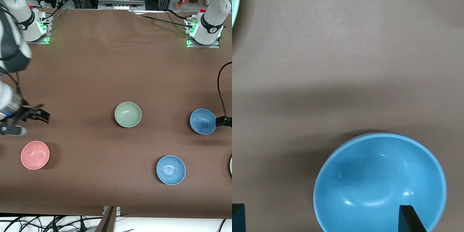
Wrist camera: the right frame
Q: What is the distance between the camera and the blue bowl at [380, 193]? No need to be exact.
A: About 0.31 meters.
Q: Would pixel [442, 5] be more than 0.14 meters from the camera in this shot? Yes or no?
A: Yes.
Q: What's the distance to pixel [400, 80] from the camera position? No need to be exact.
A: About 0.29 meters.
